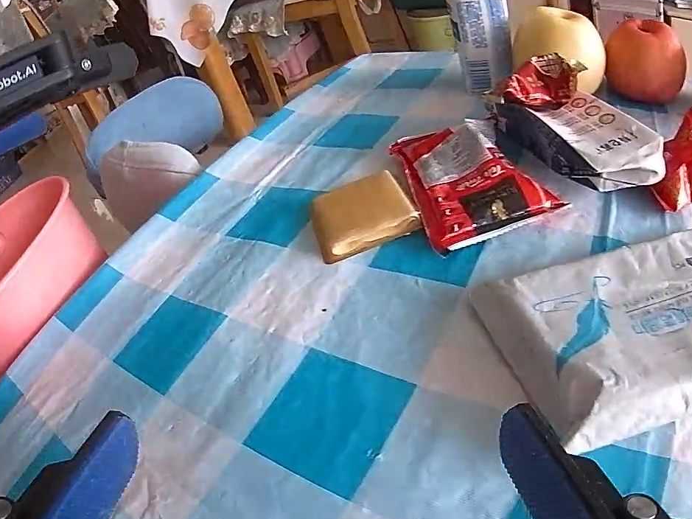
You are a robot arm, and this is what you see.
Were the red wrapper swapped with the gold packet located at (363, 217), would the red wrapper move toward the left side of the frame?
yes

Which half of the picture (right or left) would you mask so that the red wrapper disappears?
right

